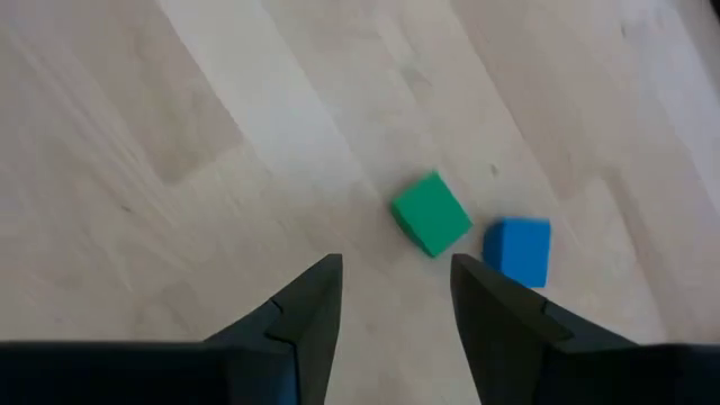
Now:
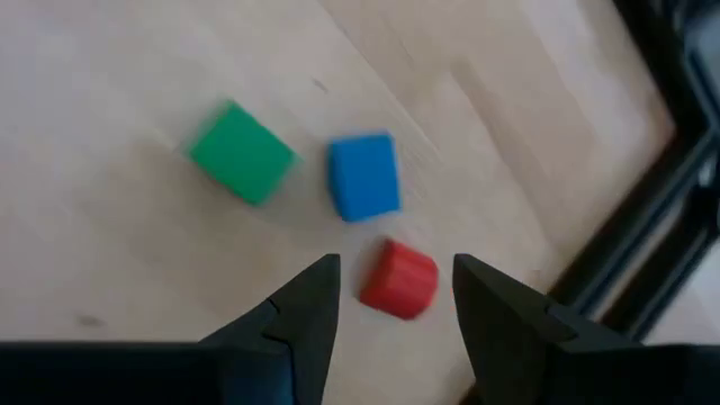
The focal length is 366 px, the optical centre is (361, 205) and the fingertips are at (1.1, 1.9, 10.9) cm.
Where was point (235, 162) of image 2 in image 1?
[428, 220]
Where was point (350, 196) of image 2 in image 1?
[505, 267]
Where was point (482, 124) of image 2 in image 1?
[623, 224]
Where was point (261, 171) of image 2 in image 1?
[443, 230]
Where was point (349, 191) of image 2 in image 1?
[505, 263]
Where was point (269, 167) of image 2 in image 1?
[451, 228]
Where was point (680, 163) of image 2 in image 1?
out of view
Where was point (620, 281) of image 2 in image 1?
out of view
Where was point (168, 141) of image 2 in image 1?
[374, 192]
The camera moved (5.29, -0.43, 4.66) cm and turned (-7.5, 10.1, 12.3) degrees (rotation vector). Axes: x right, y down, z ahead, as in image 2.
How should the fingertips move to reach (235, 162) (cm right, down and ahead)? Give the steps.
Same point in image 1: (428, 220)
Lens distortion: small
With the camera's turn undone = (428, 220) rotated by (7.5, -10.1, -12.3) degrees = (360, 165)
Disparity in x = 360 − 235 = 125 px
Pixels from centre = 360 − 361 = -1 px
Depth = (focal length × move right − pixels from centre × move ahead) / disparity = (366 × 5.29 − (-1) × 4.66) / 125 = (1936.14 − (-4.66)) / 125 = 1940.8 / 125 = 15.5 cm
Right of the camera = (x − centre x) × depth / focal length = (235 − 361) × 15.5 / 366 = -5.3 cm
Down from the camera = (y − centre y) × depth / focal length = (162 − 205) × 15.5 / 366 = -1.8 cm
From the fingertips = (right, down, depth) − fingertips = (-5.3, -1.8, 15.5) − (1.1, 1.9, 10.9) = (-6.4, -3.7, 4.6) cm
Between the fingers? no
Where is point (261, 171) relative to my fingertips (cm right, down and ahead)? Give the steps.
Same point in image 1: (443, 230)
Lens distortion: small
With the camera's turn undone = (443, 230) rotated by (7.5, -10.1, -12.3) degrees = (376, 171)
Disparity in x = 376 − 261 = 115 px
Pixels from centre = 376 − 361 = 15 px
Depth = (focal length × move right − pixels from centre × move ahead) / disparity = (366 × 5.29 − 15 × 4.66) / 115 = (1936.14 − 69.9) / 115 = 1866.24 / 115 = 16.2 cm
Right of the camera = (x − centre x) × depth / focal length = (261 − 361) × 16.2 / 366 = -4.4 cm
Down from the camera = (y − centre y) × depth / focal length = (171 − 205) × 16.2 / 366 = -1.5 cm
From the fingertips = (right, down, depth) − fingertips = (-4.4, -1.5, 16.2) − (1.1, 1.9, 10.9) = (-5.5, -3.4, 5.3) cm
Between the fingers? no
